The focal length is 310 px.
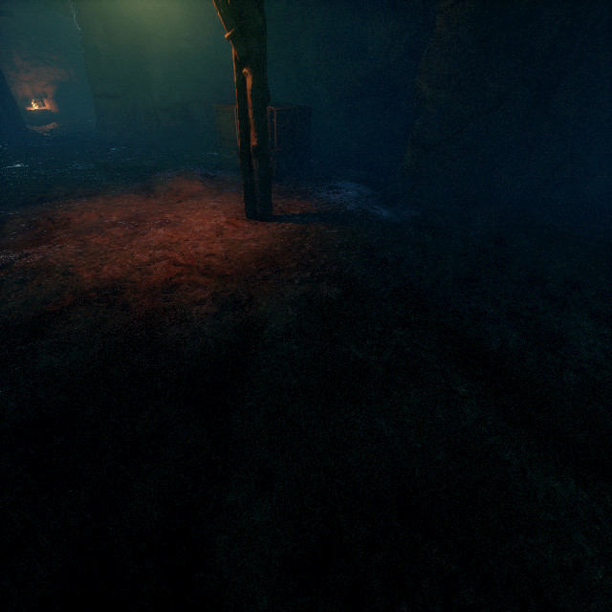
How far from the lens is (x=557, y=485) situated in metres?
2.16

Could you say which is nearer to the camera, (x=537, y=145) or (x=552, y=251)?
(x=552, y=251)

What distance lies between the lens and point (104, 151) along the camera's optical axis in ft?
36.0

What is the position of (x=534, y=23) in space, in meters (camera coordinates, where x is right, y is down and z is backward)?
(4.31, -5.34, -5.78)

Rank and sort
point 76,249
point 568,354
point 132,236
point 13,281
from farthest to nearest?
point 132,236, point 76,249, point 13,281, point 568,354

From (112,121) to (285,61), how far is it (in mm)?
6723

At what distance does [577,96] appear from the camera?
6.86 metres

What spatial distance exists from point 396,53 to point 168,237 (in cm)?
782

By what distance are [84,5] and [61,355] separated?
41.0 ft

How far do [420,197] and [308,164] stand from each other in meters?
4.36

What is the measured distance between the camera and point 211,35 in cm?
1066

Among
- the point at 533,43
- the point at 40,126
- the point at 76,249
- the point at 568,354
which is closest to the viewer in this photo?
the point at 568,354

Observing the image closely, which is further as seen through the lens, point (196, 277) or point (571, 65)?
point (571, 65)

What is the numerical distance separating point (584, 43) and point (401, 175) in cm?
429

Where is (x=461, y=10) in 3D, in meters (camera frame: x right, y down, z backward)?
(2.82, -5.35, -5.55)

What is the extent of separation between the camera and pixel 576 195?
7.36 m

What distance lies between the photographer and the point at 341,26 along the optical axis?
9.49 meters

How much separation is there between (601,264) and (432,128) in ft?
13.7

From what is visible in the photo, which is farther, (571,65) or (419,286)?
(571,65)

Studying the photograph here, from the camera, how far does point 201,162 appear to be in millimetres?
10375

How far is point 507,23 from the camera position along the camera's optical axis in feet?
18.7

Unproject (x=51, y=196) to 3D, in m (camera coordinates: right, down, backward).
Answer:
(-5.63, -2.42, -6.77)

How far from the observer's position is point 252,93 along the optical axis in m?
4.92
